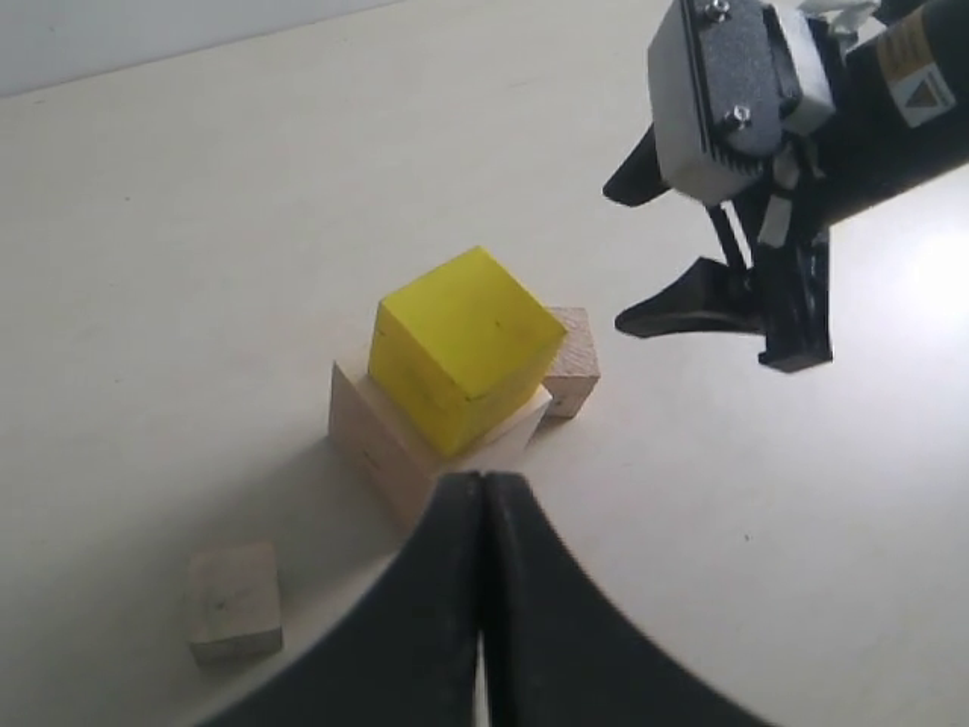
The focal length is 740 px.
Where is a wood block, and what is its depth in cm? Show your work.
Pixel: (233, 583)
Endpoints: (227, 551), (238, 656)
Apparent size = √((238 − 227)² + (656 − 551)²) = 106 px
Real size ≈ 4.8 cm
Depth = focal length × real size / apparent size = 740 × 4.8 / 106 = 33.5 cm
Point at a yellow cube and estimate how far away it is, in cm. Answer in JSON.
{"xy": [465, 344], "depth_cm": 31.3}
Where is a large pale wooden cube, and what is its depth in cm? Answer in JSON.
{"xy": [371, 430], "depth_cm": 37.0}
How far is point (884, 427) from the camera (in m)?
0.510
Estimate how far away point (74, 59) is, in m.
0.543
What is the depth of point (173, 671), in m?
0.348
